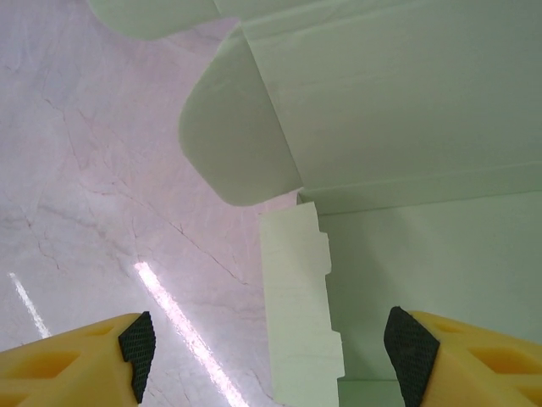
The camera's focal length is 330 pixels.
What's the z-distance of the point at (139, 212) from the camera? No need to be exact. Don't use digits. Twenty-five centimetres.
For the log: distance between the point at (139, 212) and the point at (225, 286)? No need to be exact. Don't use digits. Nine centimetres.
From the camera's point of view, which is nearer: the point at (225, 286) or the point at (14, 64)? The point at (225, 286).
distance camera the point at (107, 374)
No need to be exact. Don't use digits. Seven centimetres.
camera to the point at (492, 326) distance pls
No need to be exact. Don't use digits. Eighteen centimetres.
